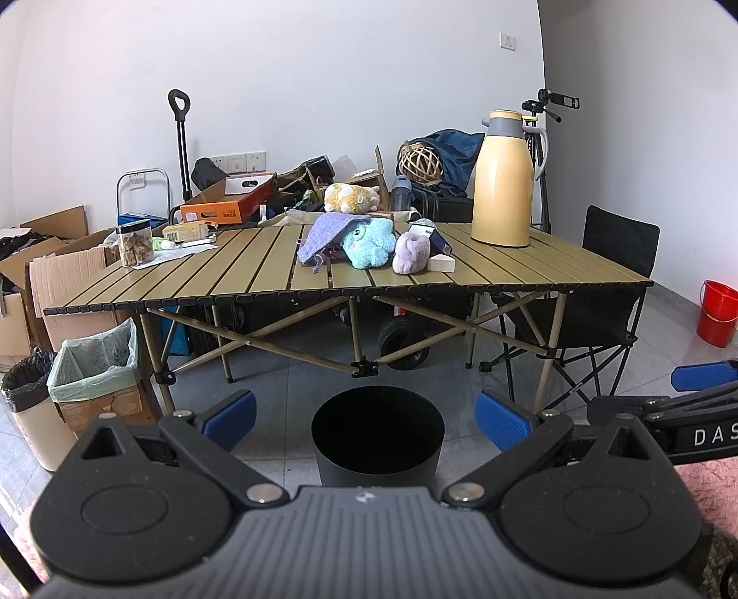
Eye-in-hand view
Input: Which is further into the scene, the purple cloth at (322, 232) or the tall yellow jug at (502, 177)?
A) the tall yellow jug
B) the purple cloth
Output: A
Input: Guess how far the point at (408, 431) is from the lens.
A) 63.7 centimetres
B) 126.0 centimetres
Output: A
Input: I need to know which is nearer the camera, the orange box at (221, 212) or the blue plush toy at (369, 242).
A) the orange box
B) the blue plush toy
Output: B
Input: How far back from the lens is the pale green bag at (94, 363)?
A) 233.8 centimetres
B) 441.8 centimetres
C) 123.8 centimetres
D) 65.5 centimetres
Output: D
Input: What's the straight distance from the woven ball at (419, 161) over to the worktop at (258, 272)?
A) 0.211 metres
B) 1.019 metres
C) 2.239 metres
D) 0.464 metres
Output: B
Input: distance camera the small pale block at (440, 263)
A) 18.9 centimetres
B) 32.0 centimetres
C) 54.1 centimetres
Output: C
